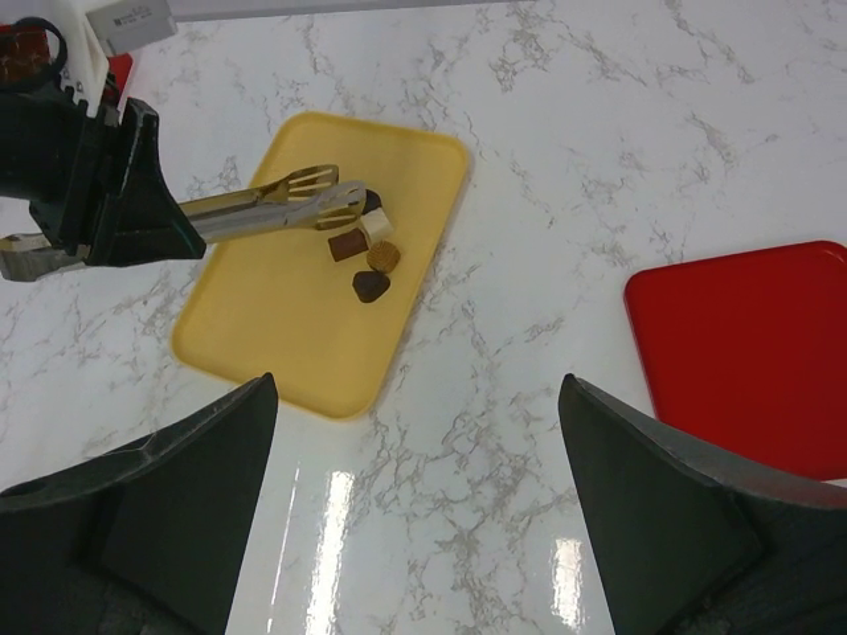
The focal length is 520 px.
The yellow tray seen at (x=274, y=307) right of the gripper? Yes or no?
No.
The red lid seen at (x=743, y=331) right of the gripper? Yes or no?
Yes.
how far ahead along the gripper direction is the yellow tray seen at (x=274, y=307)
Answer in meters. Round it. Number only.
0.25
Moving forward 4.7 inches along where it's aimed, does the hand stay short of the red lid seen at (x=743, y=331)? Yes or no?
Yes.
